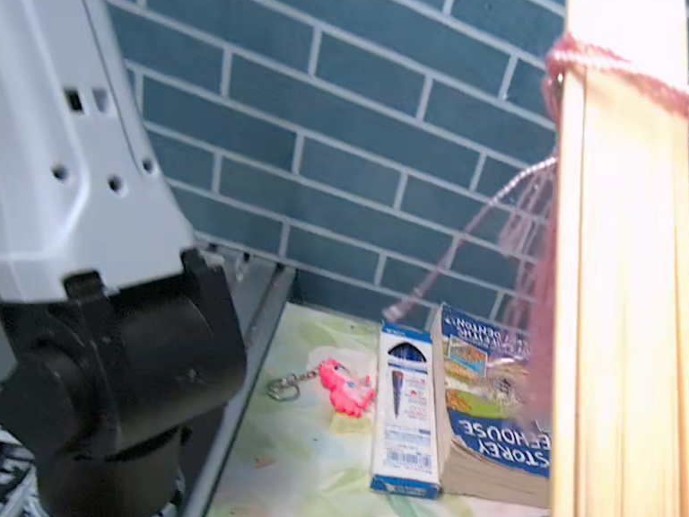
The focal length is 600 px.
How far away does the folding fan located at 626,389 sit from the point where this was shot? (Unit: centimetres) It's 9.3 cm away.
Compute the depth of the surface at 72,37 in camera coordinates. (Unit: centimetres) Roughly 28.9 cm.
what's the real distance the surface at 597,118 to the folding fan located at 626,389
(Unit: centimetres) 4.7 cm
Say the depth of the surface at 458,501. (Unit: centimetres) That's 43.0 cm.
Depth comparison between the surface at 85,29 and the surface at 43,466: which is farther? That's the surface at 43,466.
